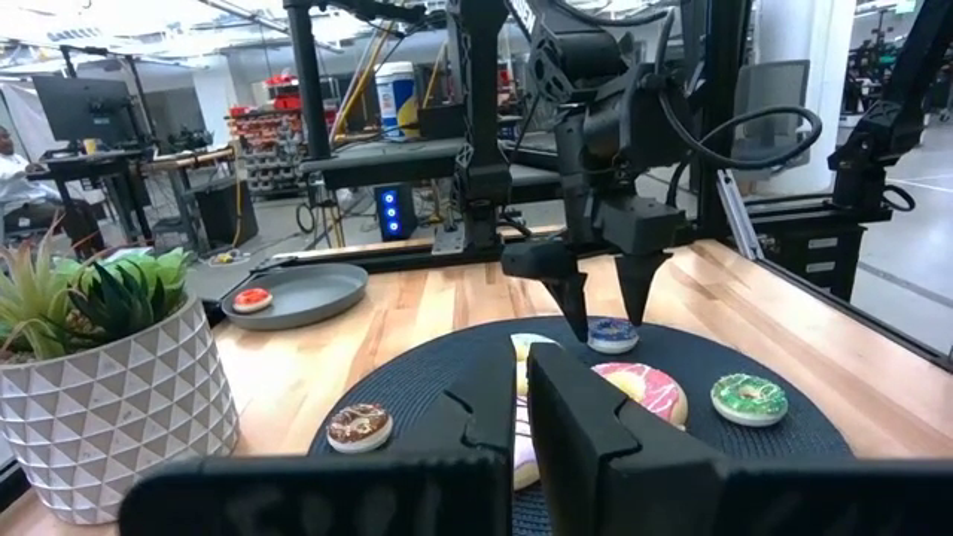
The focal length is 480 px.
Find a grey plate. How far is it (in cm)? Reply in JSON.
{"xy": [316, 291], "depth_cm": 70.5}
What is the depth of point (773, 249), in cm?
77.0
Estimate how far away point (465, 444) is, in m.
0.060
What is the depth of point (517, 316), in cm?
58.0
